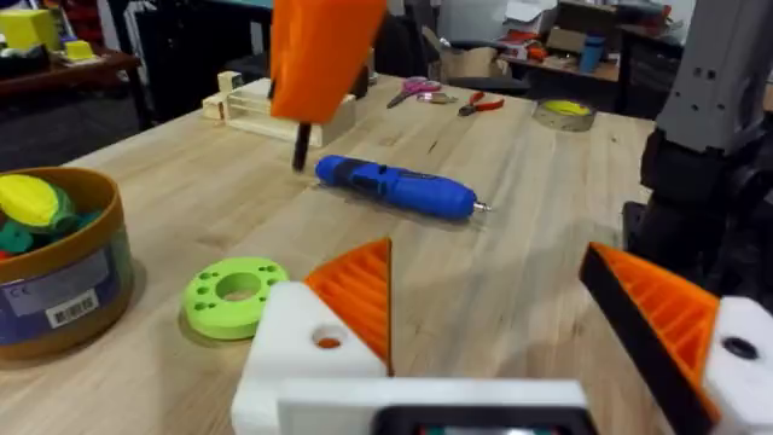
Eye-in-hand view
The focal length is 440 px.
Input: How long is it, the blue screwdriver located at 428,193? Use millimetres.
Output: 225 millimetres
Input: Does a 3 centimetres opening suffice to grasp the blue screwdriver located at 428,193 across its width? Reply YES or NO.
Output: NO
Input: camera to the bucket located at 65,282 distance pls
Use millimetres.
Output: 303 millimetres
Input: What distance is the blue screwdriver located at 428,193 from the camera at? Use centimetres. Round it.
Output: 50 centimetres
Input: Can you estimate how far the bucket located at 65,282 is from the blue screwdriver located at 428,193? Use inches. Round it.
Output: 14 inches
